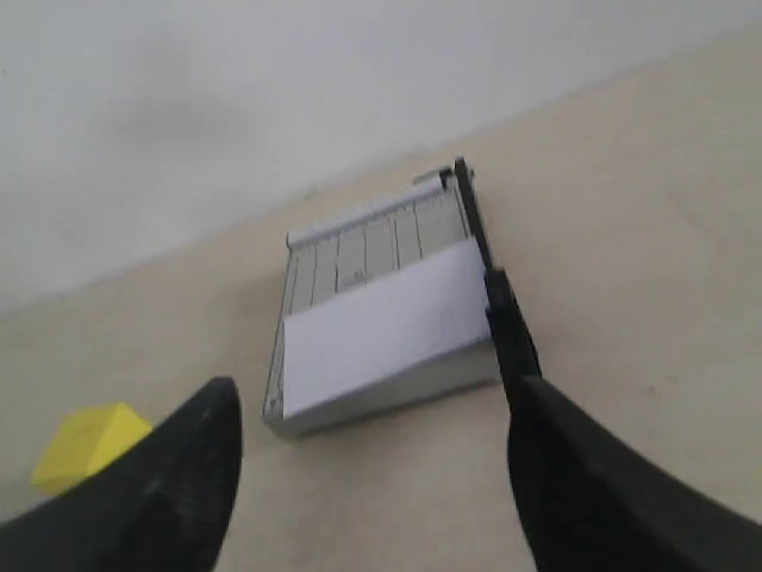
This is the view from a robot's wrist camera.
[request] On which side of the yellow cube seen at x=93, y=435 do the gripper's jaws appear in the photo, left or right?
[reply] Right
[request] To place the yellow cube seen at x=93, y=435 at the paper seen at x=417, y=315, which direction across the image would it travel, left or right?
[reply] Right
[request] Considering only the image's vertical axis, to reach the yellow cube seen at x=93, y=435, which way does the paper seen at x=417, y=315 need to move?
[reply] Down
